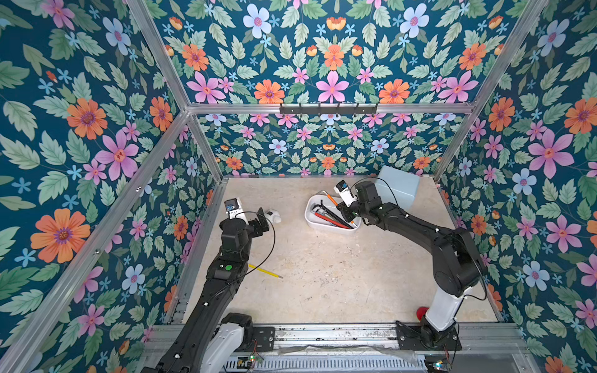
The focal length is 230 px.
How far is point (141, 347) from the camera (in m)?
0.727
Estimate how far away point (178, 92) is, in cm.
87.9
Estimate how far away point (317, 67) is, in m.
0.838
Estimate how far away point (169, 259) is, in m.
0.882
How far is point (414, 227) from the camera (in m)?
0.591
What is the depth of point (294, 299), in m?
0.836
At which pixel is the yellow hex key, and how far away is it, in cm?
(276, 275), 89.5 cm
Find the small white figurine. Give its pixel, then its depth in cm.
(273, 214), 102.8 cm
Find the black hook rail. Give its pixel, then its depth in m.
(326, 108), 0.936 m
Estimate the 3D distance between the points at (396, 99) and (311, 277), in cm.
79.8
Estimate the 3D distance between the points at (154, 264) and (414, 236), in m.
0.862
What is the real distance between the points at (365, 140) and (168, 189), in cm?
86.8
